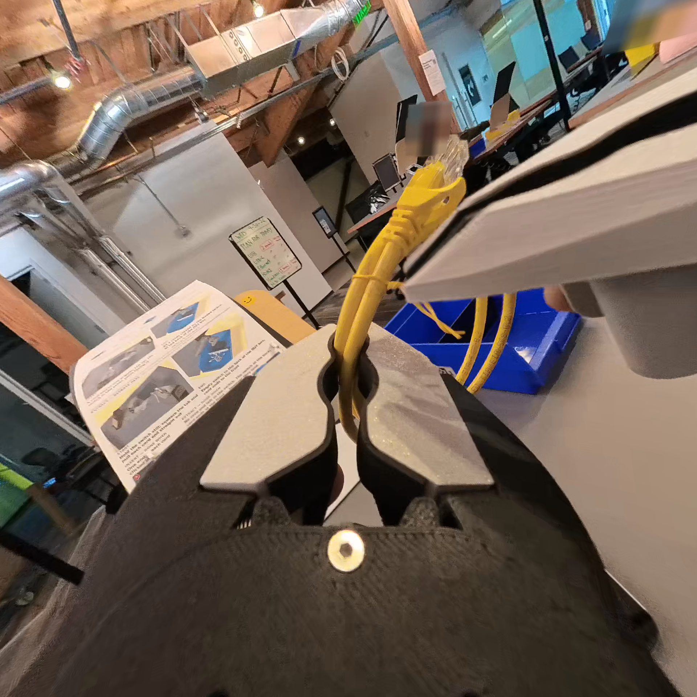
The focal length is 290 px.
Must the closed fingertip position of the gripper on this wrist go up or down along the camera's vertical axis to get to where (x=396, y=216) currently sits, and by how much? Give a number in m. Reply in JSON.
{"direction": "up", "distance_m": 0.032}

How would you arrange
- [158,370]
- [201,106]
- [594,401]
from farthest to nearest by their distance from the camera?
[201,106] → [158,370] → [594,401]

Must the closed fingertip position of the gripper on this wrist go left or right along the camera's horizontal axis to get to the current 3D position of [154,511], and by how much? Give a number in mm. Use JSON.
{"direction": "left", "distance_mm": 39}

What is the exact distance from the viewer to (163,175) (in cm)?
395.7

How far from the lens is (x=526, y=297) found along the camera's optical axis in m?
0.509

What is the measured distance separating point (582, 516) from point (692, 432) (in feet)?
0.407

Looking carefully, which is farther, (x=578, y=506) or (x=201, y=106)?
(x=201, y=106)

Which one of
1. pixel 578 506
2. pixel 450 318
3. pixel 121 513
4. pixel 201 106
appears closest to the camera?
pixel 121 513

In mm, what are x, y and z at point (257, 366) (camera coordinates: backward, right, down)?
(-465, -145, 29)

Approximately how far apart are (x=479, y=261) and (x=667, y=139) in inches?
1.42

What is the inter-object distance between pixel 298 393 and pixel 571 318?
45.8 cm

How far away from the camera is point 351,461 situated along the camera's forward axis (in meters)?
0.493

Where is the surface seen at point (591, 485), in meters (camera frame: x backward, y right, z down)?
(-0.277, 0.230, 0.130)

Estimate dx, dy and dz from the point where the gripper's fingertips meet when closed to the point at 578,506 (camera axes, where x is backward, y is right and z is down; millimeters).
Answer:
(-128, 212, 157)

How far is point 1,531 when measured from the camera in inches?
48.71

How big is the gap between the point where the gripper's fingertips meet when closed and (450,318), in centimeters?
56.2

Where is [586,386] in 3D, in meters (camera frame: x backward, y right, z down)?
(-0.358, 0.291, 0.046)

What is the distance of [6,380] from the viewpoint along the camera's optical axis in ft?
9.502

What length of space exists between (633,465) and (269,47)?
4.224 meters

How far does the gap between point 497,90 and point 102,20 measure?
325.3cm

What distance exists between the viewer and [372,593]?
44 millimetres

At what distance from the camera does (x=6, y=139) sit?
104.94 inches

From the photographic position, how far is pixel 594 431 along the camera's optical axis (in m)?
0.313

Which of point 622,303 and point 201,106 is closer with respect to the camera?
point 622,303

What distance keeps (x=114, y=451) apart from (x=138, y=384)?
100 mm

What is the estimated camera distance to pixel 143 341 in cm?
52.1

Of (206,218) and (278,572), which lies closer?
(278,572)
